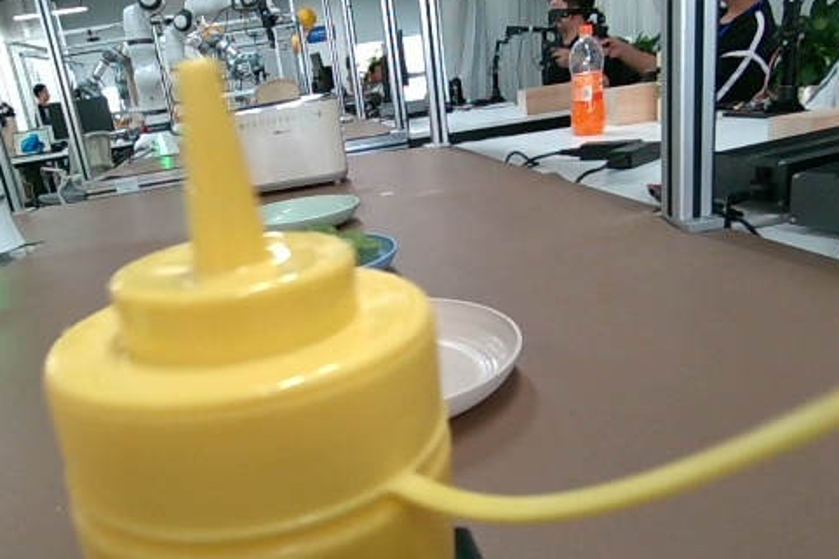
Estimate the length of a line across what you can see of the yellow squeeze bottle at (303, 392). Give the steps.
Physical size ≈ 5.3 cm
Opposite edges: (52, 403), (439, 387)
Apparent size = √((439 − 52)² + (403 − 387)²) = 387 px
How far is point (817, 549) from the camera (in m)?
0.261
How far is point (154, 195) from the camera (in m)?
1.714
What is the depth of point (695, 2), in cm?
67.0
